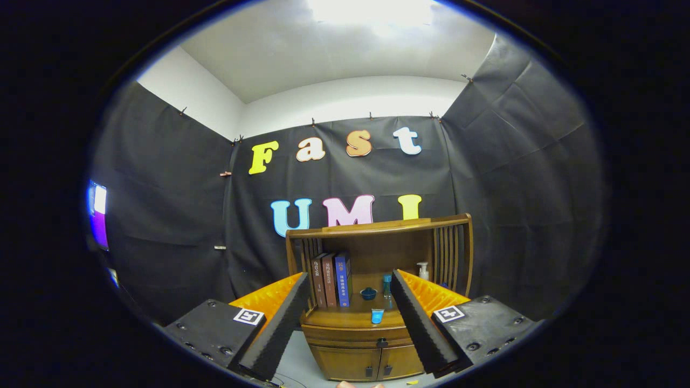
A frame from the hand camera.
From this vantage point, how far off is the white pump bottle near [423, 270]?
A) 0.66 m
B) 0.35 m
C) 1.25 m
A) 0.66 m

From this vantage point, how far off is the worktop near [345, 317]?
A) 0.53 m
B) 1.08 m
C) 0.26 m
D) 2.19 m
A) 0.53 m

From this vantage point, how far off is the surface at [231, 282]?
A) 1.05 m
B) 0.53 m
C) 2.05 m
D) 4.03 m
A) 1.05 m

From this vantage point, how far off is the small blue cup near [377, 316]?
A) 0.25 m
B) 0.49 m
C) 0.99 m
B) 0.49 m

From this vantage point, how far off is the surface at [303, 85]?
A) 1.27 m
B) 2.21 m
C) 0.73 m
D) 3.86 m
B) 2.21 m

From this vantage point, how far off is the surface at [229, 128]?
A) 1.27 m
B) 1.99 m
B) 1.99 m

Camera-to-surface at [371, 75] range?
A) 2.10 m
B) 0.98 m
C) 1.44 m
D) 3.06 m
A) 2.10 m

